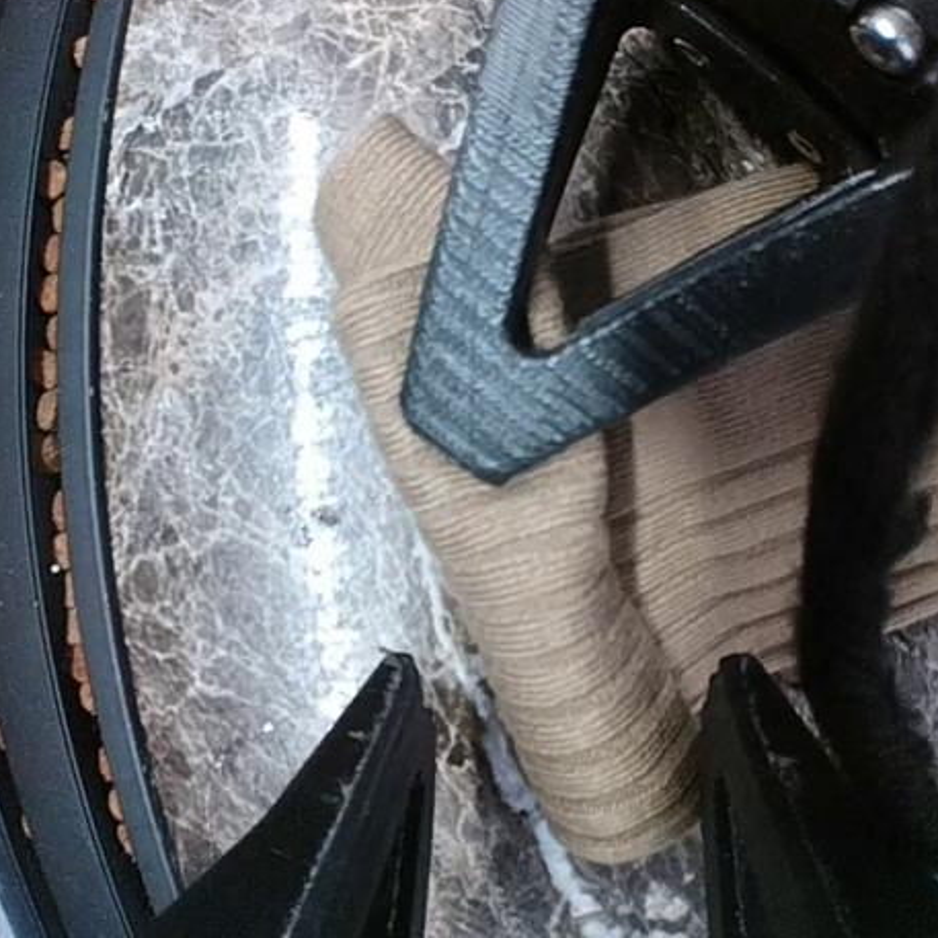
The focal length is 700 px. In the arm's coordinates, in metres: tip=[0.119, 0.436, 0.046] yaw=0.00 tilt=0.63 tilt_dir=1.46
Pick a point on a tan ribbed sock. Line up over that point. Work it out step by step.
Tan ribbed sock: pixel (639, 559)
Spot straight below the gripper: (569, 688)
Offset right in the picture ≈ 0.011 m
Offset up in the picture ≈ 0.014 m
Picture right, in the arm's axes = (cos(yaw), sin(yaw)) = (cos(0.00), sin(0.00)) = (1.000, 0.000)
Picture up, in the arm's axes = (-sin(yaw), cos(yaw)) = (0.000, 1.000)
Move = offset right · picture right + offset up · picture up = 0.011 · (1.000, 0.000) + 0.014 · (0.000, 1.000) = (0.011, 0.014) m
Goal = tip + move = (0.119, 0.436) + (0.011, 0.014) = (0.130, 0.450) m
Distance to move = √(0.011² + 0.014²) = 0.018 m
Lined up to begin with (within 0.02 m)? 0.018 < 0.02, so yes
